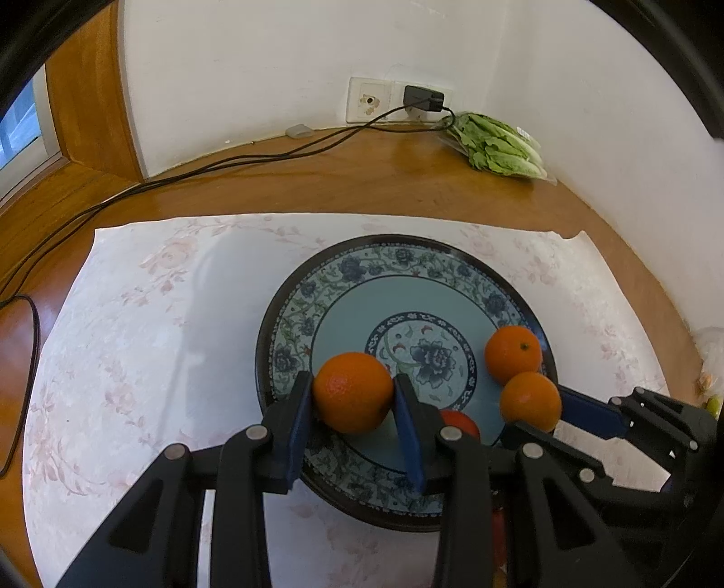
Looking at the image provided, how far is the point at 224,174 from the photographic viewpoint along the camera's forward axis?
27.8 cm

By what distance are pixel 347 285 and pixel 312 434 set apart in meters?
0.091

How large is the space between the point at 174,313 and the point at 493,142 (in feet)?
1.591

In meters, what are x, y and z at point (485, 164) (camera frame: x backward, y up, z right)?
(-0.363, 0.234, 0.219)

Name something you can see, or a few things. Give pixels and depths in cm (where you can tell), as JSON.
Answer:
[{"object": "red apple", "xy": [459, 423]}, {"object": "blue floral plate", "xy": [398, 267], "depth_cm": 18.4}, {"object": "black cable", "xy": [226, 163]}, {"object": "cloth", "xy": [150, 326], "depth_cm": 14.4}]

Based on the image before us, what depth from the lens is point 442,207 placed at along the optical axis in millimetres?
273

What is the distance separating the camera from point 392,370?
144mm

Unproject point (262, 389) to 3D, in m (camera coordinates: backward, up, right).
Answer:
(-0.114, -0.035, -0.038)

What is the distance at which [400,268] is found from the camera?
0.603 ft

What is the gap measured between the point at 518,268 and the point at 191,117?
420 millimetres

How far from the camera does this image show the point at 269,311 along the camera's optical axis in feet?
0.449

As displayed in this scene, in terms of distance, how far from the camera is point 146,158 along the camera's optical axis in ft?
0.820

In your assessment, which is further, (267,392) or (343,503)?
(267,392)

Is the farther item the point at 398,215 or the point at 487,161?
the point at 487,161

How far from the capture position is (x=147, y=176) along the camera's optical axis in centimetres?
26.6

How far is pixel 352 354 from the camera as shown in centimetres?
11.4

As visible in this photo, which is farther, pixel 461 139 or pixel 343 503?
pixel 461 139

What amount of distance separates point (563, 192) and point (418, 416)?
601mm
